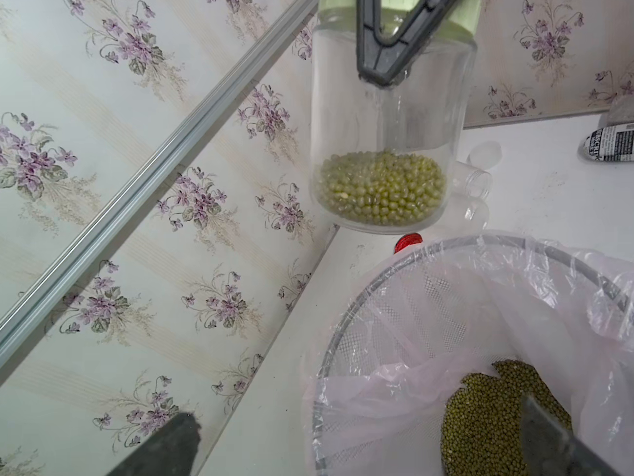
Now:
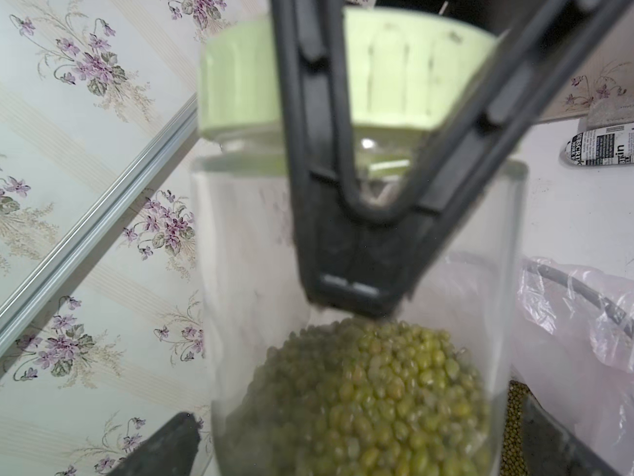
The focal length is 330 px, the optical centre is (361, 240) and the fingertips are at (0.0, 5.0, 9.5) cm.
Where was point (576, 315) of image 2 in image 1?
[576, 291]
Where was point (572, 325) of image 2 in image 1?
[572, 300]
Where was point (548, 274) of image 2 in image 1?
[553, 255]
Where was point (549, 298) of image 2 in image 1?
[553, 276]
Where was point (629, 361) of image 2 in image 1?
[620, 331]
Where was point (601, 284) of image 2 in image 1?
[601, 264]
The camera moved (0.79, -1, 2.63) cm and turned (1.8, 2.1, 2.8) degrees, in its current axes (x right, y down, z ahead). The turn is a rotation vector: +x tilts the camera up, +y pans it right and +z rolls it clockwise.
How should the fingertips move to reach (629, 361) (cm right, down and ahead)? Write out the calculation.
Match in image 1: (620, 331)
Lens distortion: small
Corrected for the turn = (620, 331) rotated by (-1.8, -2.1, -2.8) degrees = (607, 327)
Disparity in y = 327 - 361 = -34 px
Pixels from centre = 327 - 240 = 87 px
Depth = (focal length × move down - pixels from centre × move ahead) / disparity = (330 × (-1) - 87 × 2.63) / (-34) = (-330 - 228.81) / (-34) = -558.81 / (-34) = 16.4 cm
Right of the camera ≈ 13.4 cm
Down from the camera ≈ 5.7 cm
Offset = (right, down, depth) - fingertips = (13.4, 5.7, 16.4) - (0.0, 5.0, 9.5) = (13.4, 0.7, 6.9) cm
Would the fingertips close on that exact spot? no
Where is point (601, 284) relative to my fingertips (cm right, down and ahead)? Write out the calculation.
Match in image 1: (601, 264)
Lens distortion: small, but non-square pixels can throw off triangulation
Depth by eye ≈ 19.6 cm
Right of the camera = (x - centre x) × depth / focal length = (601 - 361) × 19.6 / 330 = 14.3 cm
Down from the camera = (y - centre y) × depth / focal length = (284 - 240) × 19.6 / 330 = 2.6 cm
Offset = (right, down, depth) - fingertips = (14.3, 2.6, 19.6) - (0.0, 5.0, 9.5) = (14.3, -2.4, 10.1) cm
Would the fingertips close on that exact spot? no
